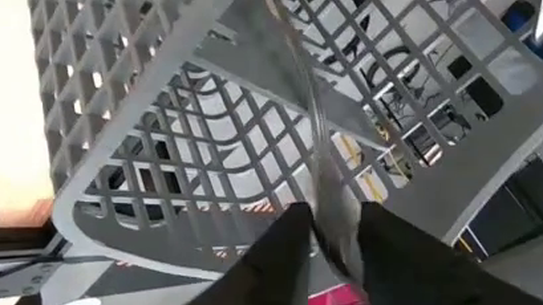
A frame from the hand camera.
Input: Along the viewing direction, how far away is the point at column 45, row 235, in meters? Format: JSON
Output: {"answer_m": 0.344}
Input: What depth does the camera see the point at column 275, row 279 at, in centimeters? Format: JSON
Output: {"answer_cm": 6.6}
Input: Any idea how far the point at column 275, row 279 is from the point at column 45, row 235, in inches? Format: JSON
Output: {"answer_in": 13.1}
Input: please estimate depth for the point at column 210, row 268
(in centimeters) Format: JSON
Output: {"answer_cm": 14.2}
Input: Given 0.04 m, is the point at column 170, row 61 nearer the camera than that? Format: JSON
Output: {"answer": false}
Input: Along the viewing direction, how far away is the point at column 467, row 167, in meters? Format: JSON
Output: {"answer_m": 0.127}
